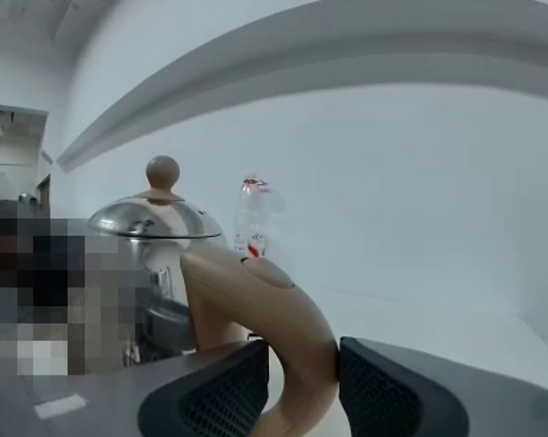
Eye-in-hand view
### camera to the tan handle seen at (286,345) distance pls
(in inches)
Around 3.3 inches.

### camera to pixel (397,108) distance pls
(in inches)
Around 16.8 inches.

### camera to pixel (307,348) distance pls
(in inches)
Around 3.3 inches.

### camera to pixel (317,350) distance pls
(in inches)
Around 3.3 inches.

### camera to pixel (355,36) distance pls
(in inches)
Around 17.8 inches.

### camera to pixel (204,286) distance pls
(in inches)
Around 3.7 inches.

